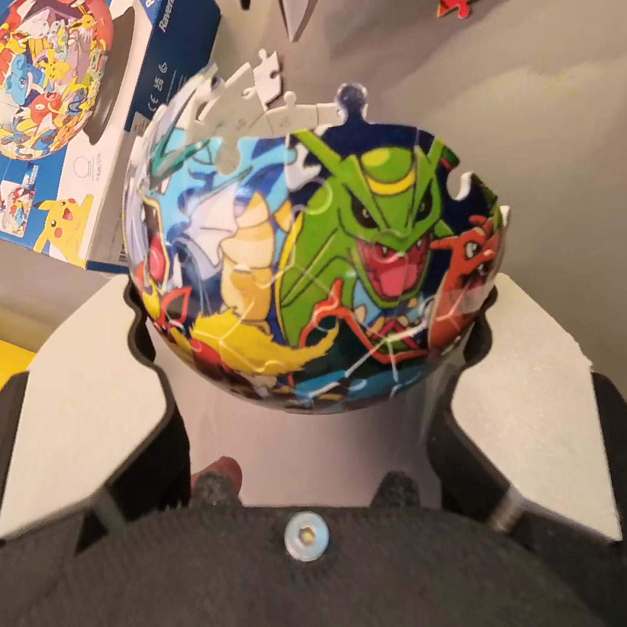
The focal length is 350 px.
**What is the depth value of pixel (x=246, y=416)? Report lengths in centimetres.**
Around 21.8 cm

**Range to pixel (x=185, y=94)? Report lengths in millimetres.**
Around 76 mm

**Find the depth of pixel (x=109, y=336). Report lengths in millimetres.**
Around 89 mm

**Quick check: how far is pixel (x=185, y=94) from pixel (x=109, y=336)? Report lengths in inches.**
Around 2.4 in

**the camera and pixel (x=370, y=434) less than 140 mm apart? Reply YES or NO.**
NO

